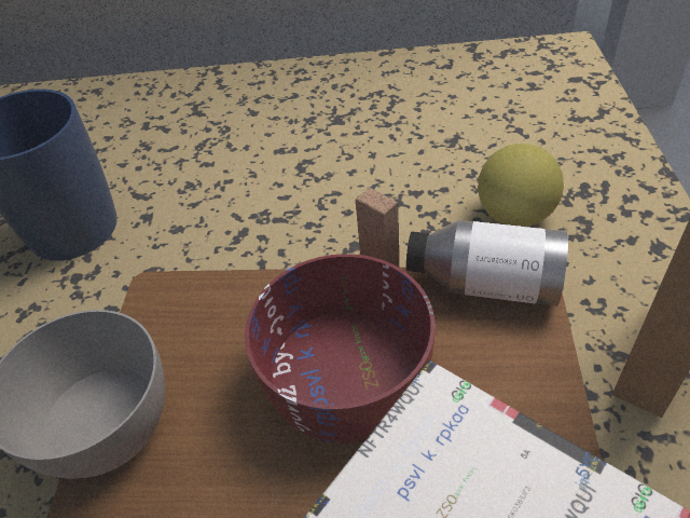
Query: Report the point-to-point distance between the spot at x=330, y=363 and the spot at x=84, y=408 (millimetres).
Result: 171 millimetres
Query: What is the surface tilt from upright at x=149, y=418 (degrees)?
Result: 8 degrees
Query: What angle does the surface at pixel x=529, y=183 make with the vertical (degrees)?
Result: 43 degrees
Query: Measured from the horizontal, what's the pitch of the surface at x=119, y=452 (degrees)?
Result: 80 degrees
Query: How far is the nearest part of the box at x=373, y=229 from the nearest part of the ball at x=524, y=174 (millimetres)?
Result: 81 millimetres
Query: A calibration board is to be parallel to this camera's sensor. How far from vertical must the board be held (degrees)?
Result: 47 degrees
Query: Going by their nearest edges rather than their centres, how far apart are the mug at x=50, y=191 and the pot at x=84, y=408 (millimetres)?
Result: 113 millimetres
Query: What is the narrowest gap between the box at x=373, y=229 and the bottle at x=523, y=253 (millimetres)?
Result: 9 millimetres
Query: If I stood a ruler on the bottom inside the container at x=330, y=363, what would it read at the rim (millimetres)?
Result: 53 millimetres
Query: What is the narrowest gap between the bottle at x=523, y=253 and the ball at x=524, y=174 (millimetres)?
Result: 21 millimetres
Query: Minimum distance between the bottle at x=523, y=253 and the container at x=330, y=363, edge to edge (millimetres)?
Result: 27 millimetres
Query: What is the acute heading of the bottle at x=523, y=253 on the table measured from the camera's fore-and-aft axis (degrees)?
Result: 72 degrees
